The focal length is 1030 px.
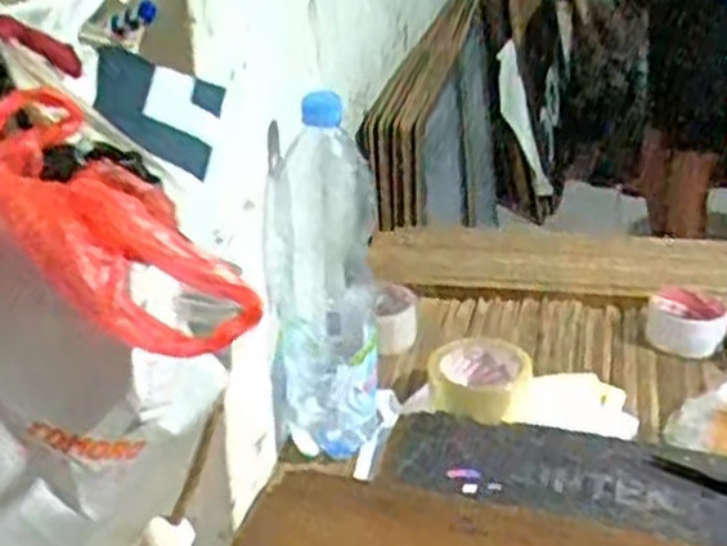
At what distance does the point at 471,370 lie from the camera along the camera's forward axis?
1.059 m

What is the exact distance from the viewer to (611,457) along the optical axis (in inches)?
36.87

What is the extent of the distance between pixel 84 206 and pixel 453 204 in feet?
6.851

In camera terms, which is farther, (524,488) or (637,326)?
(637,326)

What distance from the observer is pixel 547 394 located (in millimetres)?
1009

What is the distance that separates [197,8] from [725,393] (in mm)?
594

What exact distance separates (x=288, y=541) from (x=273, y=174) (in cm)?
30.3

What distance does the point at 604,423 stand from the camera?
0.993m

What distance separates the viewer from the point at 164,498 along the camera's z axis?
2.831 feet

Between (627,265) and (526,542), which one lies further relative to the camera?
(627,265)

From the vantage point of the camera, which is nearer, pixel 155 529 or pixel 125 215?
pixel 125 215

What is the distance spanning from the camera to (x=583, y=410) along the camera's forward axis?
3.295 ft

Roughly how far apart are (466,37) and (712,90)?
26.25 inches

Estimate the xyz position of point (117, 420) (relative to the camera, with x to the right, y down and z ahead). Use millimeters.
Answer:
(-99, 59, 410)

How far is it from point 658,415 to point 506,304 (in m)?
0.278

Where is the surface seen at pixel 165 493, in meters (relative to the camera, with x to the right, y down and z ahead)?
(-0.167, 0.186, 0.862)

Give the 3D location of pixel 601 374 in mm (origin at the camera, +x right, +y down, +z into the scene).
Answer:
(247, 105, 1079)

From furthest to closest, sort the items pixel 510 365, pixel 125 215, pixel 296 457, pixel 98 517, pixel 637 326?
pixel 637 326
pixel 510 365
pixel 296 457
pixel 98 517
pixel 125 215

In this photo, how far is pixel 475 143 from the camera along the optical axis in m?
2.705

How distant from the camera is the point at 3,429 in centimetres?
40.0

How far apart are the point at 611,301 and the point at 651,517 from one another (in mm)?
409

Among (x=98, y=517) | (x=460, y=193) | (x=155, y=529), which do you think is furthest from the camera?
(x=460, y=193)

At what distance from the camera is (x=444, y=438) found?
0.957 meters
